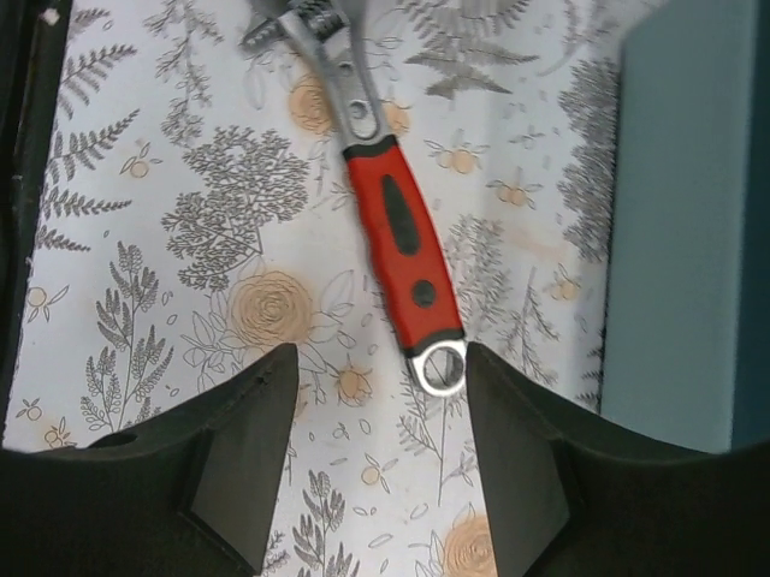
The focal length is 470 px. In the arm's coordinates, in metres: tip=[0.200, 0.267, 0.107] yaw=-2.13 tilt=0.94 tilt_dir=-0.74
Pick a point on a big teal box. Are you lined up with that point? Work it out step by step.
Big teal box: pixel (688, 303)
Where the gripper would land if it went straight down: (339, 340)
Offset right in the image ≈ 0.150 m
Offset up in the image ≈ 0.018 m
Image right, in the arm's axes = (cos(yaw), sin(yaw)) = (cos(-2.13), sin(-2.13)) = (-0.531, -0.848)
Image up, in the arm's axes = (-sin(yaw), cos(yaw)) = (0.848, -0.531)
Move = offset right × image right + offset up × image up = 0.150 × (-0.531, -0.848) + 0.018 × (0.848, -0.531) = (-0.064, -0.137) m
New position = tip + move = (0.200, 0.267) + (-0.064, -0.137) = (0.136, 0.130) m
Distance to move = √((-0.064)² + (-0.137)²) = 0.151 m
Lined up (within 0.02 m)? 0.151 ≥ 0.02, so no
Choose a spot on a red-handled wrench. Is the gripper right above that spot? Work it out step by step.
Red-handled wrench: pixel (407, 257)
Where the gripper would land if it went straight down: (339, 340)
Offset right in the image ≈ 0.030 m
Offset up in the image ≈ 0.040 m
Image right, in the arm's axes = (cos(yaw), sin(yaw)) = (cos(-2.13), sin(-2.13)) = (-0.531, -0.848)
Image up, in the arm's axes = (-sin(yaw), cos(yaw)) = (0.848, -0.531)
Move = offset right × image right + offset up × image up = 0.030 × (-0.531, -0.848) + 0.040 × (0.848, -0.531) = (0.018, -0.047) m
New position = tip + move = (0.200, 0.267) + (0.018, -0.047) = (0.218, 0.220) m
Distance to move = √(0.018² + (-0.047)²) = 0.050 m
Lined up (within 0.02 m)? 0.050 ≥ 0.02, so no
